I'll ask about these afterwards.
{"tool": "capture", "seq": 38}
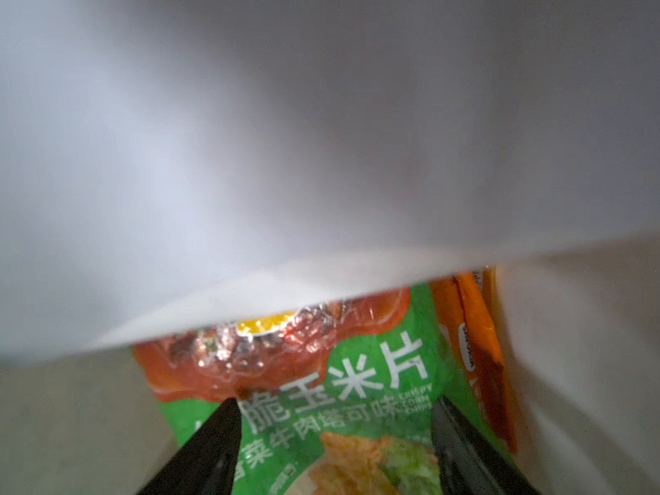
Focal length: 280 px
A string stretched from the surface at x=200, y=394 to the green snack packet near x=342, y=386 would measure 5.0 centimetres.
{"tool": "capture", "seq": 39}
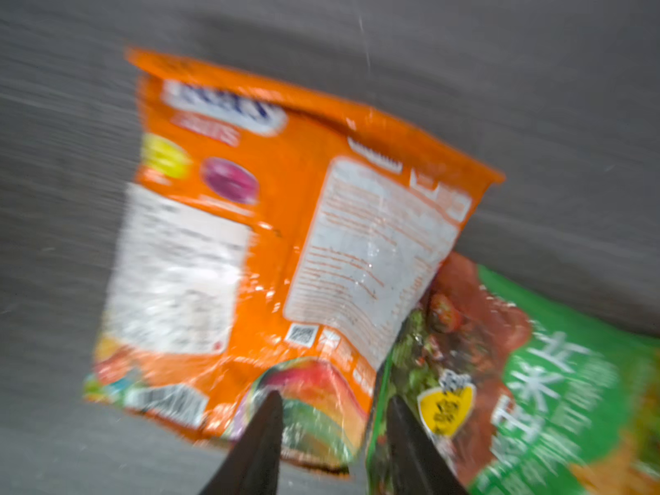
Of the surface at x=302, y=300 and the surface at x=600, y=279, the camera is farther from the surface at x=600, y=279.
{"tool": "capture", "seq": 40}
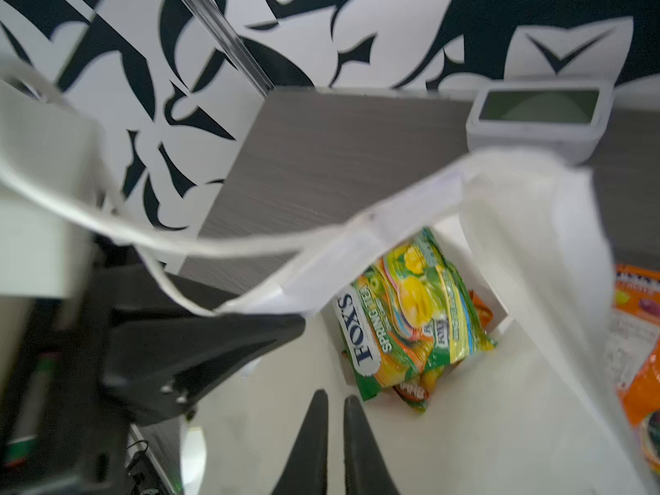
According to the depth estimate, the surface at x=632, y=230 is 27.9 centimetres from the camera.
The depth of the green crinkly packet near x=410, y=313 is 30.8 centimetres.
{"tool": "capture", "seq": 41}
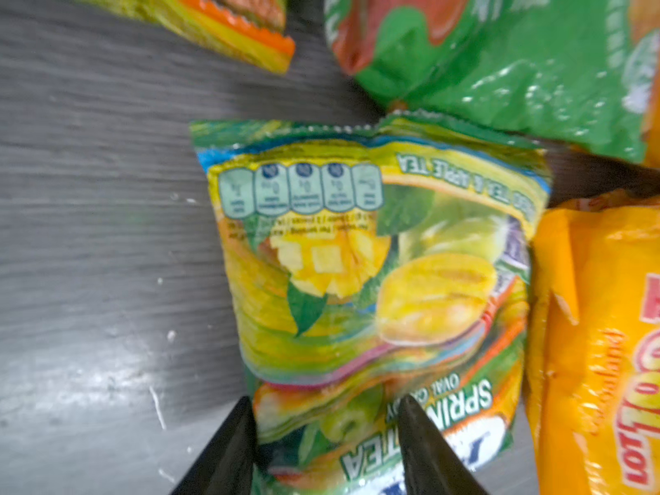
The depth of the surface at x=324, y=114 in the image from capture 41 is 9.3 centimetres.
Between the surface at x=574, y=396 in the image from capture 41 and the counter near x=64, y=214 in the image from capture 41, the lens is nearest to the counter near x=64, y=214 in the image from capture 41.
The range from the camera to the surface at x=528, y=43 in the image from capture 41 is 7.6 centimetres.
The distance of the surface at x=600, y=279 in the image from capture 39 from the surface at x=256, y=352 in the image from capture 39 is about 16.2 centimetres.
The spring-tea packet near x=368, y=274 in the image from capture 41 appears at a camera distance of 7.7 centimetres.
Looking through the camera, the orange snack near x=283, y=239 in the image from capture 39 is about 9.6 centimetres away.
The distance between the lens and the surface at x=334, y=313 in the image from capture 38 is 9.0 centimetres.
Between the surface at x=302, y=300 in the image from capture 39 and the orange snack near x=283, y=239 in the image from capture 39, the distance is 2.4 centimetres.
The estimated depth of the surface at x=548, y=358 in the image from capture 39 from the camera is 10.9 centimetres.
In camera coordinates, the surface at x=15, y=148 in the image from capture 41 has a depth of 7.0 centimetres.
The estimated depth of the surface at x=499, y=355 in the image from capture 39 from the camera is 11.3 centimetres.
